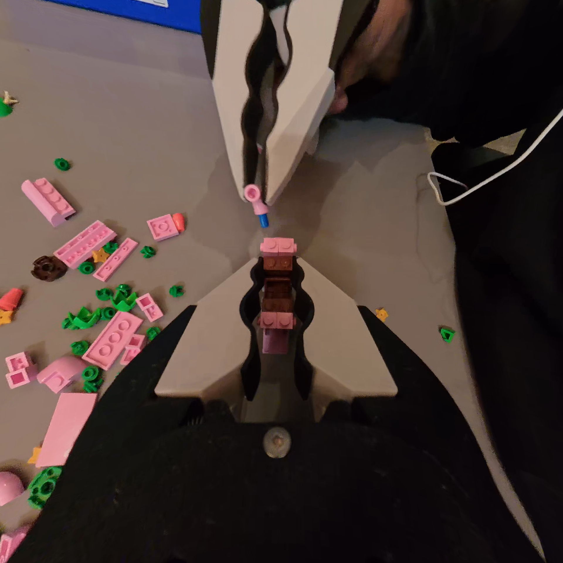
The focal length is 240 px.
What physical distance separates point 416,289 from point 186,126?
0.769 feet

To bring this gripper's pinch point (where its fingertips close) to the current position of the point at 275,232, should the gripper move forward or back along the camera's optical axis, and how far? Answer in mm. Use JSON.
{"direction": "forward", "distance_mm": 31}

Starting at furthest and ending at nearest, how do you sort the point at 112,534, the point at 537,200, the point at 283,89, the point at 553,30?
the point at 553,30 > the point at 537,200 > the point at 283,89 > the point at 112,534

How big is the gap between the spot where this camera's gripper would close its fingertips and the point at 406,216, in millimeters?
134

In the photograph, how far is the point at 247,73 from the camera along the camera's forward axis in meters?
0.117

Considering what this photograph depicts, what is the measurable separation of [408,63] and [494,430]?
29.4 cm

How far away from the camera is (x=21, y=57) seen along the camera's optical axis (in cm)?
19.5

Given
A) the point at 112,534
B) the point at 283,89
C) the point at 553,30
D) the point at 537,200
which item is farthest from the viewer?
the point at 553,30

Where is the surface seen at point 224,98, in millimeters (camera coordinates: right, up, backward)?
(-29, 93, -121)

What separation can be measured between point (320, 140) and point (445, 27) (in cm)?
12.3

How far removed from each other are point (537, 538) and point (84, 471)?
0.816 ft

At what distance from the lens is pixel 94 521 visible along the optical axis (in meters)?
0.040

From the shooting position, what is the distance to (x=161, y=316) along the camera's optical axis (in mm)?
144

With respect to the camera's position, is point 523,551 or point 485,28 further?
point 485,28

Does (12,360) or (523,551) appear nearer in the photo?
(523,551)

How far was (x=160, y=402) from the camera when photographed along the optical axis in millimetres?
61

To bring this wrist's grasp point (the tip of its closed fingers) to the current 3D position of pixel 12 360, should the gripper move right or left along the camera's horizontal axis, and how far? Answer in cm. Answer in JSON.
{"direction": "left", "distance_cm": 14.0}

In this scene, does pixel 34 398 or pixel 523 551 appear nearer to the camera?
pixel 523 551

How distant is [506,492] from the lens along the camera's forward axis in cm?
15.0

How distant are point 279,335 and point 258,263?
0.043 m

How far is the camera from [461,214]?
219 mm

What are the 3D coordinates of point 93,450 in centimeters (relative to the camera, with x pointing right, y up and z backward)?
(-4.1, -3.7, -5.2)

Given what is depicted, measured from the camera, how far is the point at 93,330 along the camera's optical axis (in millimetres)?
140

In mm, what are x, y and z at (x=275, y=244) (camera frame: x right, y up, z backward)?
(-3, 20, -124)

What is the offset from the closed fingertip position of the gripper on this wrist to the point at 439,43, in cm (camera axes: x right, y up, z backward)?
(13.1, 18.4, -4.4)

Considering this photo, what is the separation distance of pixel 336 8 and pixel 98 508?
182mm

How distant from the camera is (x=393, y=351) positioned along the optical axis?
75 millimetres
